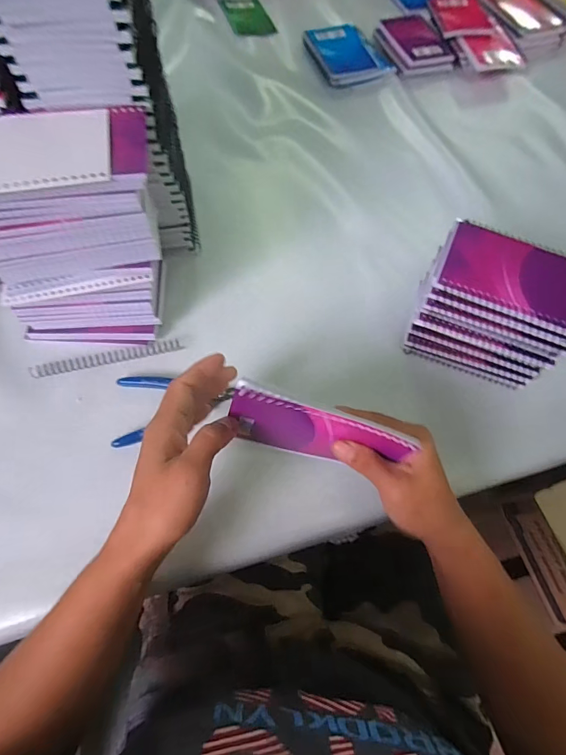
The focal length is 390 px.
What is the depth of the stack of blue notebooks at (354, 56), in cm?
62.2
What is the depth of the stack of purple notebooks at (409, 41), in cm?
63.9
